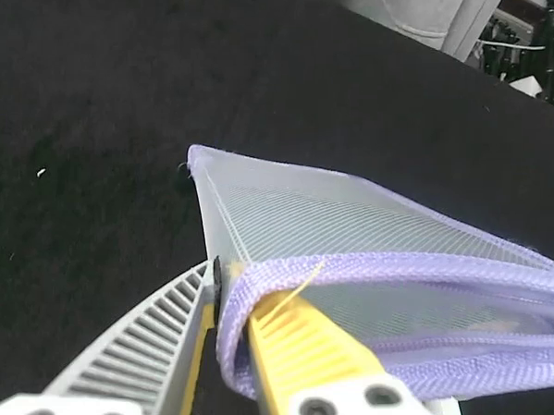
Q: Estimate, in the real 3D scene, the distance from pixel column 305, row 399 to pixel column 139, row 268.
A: about 20.3 cm
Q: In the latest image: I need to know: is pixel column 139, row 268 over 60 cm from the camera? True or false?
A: false
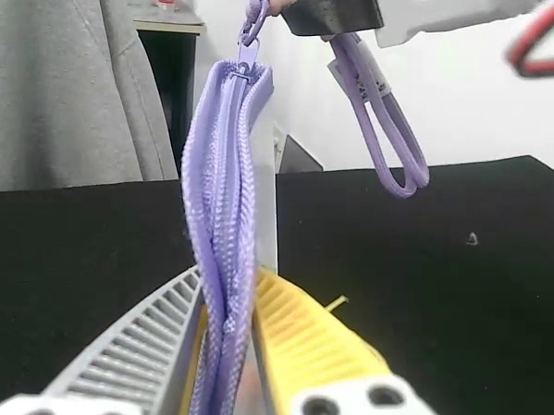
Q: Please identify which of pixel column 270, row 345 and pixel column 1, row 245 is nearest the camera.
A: pixel column 270, row 345
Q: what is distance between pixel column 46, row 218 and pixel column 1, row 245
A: about 5.0 cm
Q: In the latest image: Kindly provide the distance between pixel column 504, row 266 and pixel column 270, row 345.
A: about 41.8 cm
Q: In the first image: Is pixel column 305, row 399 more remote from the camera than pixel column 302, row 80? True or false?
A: false
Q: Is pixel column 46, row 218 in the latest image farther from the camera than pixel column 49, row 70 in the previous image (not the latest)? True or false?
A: true
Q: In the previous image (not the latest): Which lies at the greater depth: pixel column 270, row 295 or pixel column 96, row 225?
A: pixel column 96, row 225
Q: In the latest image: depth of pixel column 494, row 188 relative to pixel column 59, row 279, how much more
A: about 23.9 cm
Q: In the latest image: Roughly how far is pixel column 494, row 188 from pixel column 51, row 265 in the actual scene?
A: about 54.0 cm
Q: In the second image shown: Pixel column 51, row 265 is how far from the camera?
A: about 35.1 cm
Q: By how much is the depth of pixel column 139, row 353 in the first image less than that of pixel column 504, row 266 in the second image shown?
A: 35.1 cm
